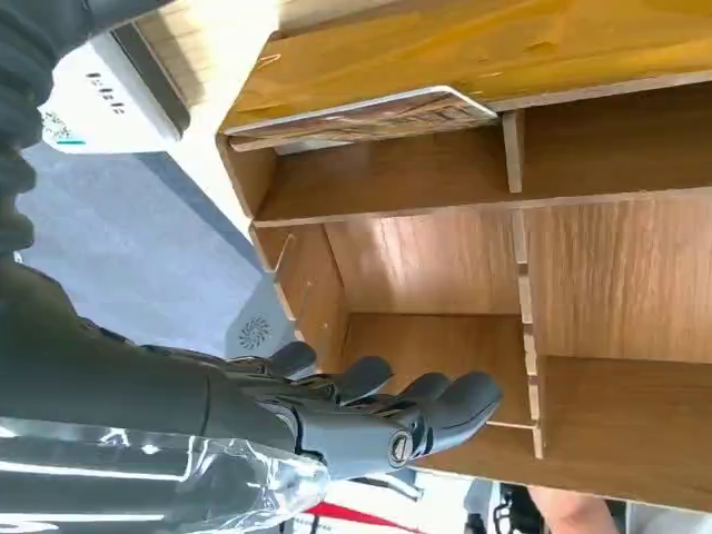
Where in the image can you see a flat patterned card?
(361,115)

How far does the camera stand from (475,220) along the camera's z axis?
0.20 metres

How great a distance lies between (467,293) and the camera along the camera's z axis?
22.6 centimetres

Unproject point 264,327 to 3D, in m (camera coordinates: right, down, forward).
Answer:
(-0.240, 0.159, 1.256)

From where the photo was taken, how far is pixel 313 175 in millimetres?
187

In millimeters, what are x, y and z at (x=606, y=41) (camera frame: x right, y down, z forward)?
(63, -57, 121)

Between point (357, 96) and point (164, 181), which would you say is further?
point (164, 181)

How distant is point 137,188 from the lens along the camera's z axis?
177.5 cm

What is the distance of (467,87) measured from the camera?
13.3 cm

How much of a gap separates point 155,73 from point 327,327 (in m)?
0.14

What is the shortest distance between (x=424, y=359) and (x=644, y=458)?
0.319ft

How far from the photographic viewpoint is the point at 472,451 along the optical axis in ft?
0.71

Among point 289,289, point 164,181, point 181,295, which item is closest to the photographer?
point 289,289

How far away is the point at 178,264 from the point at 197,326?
0.86 meters

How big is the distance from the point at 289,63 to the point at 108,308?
333.3 cm

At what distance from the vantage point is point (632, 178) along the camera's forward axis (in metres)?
0.13

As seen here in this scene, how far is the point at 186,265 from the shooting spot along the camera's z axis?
2.26 meters

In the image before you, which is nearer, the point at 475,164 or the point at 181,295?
the point at 475,164
